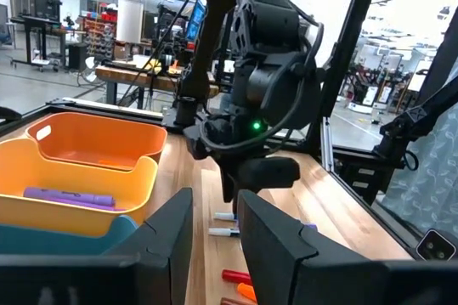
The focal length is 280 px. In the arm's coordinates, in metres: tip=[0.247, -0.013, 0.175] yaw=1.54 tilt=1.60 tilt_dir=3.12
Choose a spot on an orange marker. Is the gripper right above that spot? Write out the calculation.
Orange marker: at (245, 289)
Where the gripper would land: below the picture
Gap right in the picture ≈ 0.075 m
Gap up in the picture ≈ 0.146 m
Picture right, in the arm's axes = (cos(yaw), sin(yaw)) = (cos(1.54), sin(1.54)) = (0.031, 1.000)
Picture up, in the arm's axes = (-sin(yaw), cos(yaw)) = (-1.000, 0.031)
Move = gap right × picture right + gap up × picture up = 0.075 × (0.031, 1.000) + 0.146 × (-1.000, 0.031) = (-0.144, 0.080) m
Goal = tip + move = (0.247, -0.013) + (-0.144, 0.080) = (0.103, 0.067) m
Length of the move = √((-0.144)² + 0.080²) = 0.165 m
Lined up (within 0.02 m)? 0.165 ≥ 0.02, so no
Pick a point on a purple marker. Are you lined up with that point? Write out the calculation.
Purple marker: at (102, 200)
Where the gripper would land: below the picture
Gap right in the picture ≈ -0.117 m
Gap up in the picture ≈ 0.235 m
Picture right, in the arm's axes = (cos(yaw), sin(yaw)) = (cos(1.54), sin(1.54)) = (0.031, 1.000)
Picture up, in the arm's axes = (-sin(yaw), cos(yaw)) = (-1.000, 0.031)
Move = gap right × picture right + gap up × picture up = -0.117 × (0.031, 1.000) + 0.235 × (-1.000, 0.031) = (-0.239, -0.110) m
Goal = tip + move = (0.247, -0.013) + (-0.239, -0.110) = (0.008, -0.123) m
Length of the move = √((-0.239)² + (-0.110)²) = 0.263 m
Lined up (within 0.02 m)? 0.263 ≥ 0.02, so no
